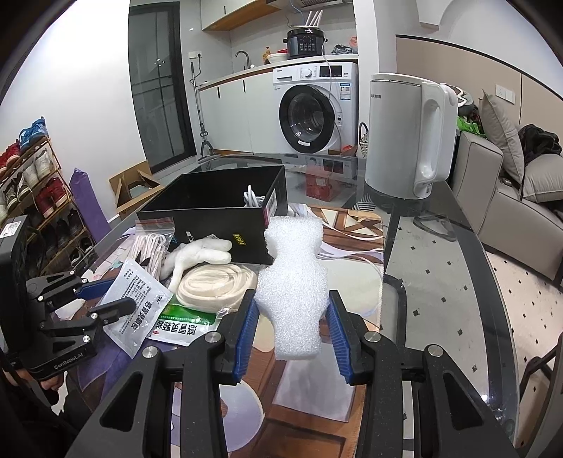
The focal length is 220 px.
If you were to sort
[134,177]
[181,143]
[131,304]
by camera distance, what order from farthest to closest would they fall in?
[181,143], [134,177], [131,304]

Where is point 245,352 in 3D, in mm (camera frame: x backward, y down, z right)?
(-77, 43, -18)

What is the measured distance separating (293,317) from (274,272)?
29 millimetres

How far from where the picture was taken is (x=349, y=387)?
0.14 meters

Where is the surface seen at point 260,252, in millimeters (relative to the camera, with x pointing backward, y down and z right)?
(-238, 8, -35)

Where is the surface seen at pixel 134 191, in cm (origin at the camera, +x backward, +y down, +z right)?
(-109.0, -34.1, -101.5)

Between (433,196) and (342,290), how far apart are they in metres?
0.31

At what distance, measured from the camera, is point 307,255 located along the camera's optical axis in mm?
131

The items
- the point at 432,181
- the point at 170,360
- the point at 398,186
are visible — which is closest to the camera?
the point at 170,360

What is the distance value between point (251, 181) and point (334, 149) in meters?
1.16

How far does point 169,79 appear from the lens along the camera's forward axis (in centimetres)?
151.4

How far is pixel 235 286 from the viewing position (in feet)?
0.61

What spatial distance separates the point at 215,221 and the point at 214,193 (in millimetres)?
129

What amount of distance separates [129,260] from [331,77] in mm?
1349

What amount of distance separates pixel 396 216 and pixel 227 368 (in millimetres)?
321

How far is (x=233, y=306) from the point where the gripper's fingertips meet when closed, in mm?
74

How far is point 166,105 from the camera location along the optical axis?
5.497 ft

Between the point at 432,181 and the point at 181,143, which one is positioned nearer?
the point at 432,181

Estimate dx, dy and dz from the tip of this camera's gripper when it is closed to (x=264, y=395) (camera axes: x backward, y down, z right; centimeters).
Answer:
(-0.6, 7.9, -2.2)

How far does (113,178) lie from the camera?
42.34 inches

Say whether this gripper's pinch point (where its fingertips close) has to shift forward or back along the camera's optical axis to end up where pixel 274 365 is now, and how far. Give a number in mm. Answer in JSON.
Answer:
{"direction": "forward", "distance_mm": 26}

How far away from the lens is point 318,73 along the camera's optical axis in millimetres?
1019

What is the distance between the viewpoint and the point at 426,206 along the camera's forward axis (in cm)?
33.2

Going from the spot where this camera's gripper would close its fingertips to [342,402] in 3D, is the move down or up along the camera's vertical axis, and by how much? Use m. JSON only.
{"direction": "down", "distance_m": 0.081}

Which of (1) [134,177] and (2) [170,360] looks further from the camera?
(1) [134,177]

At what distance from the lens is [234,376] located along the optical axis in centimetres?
6.3

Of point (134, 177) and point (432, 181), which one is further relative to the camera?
point (134, 177)
